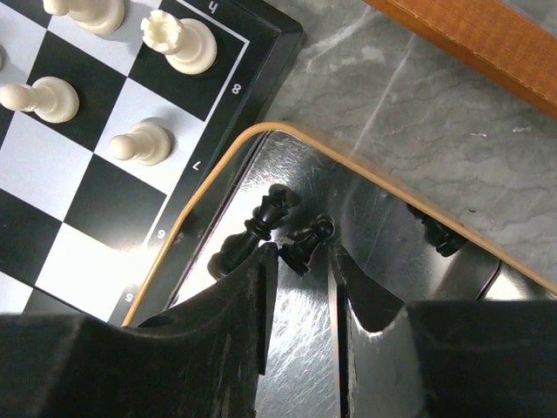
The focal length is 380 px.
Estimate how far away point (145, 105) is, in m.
0.14
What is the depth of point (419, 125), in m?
0.15
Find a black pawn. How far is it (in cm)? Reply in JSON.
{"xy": [295, 252], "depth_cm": 14.9}
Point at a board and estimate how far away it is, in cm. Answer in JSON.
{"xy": [59, 213], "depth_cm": 14.7}
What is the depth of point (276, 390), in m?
0.18
